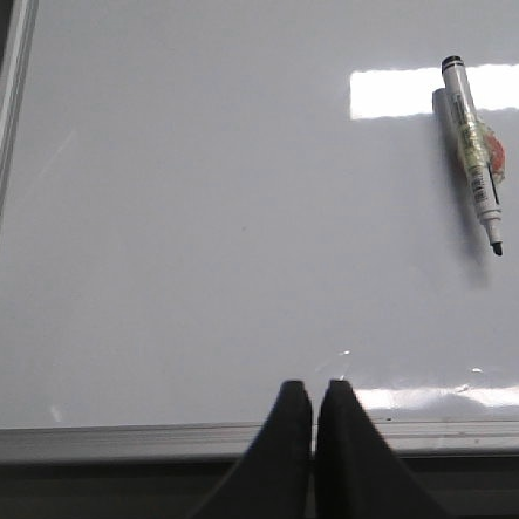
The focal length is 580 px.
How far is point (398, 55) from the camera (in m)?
0.41
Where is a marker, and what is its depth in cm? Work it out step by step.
Position in the image: (475, 157)
Opposite edges: (461, 159), (488, 152)
Apparent size = √((488 - 461)² + (159 - 152)²) = 28 px
True size ≈ 1.7 cm
Distance = focal length · true size / apparent size = 580 · 1.7 / 28 = 35.2 cm
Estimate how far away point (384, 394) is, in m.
0.33
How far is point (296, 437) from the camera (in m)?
0.09
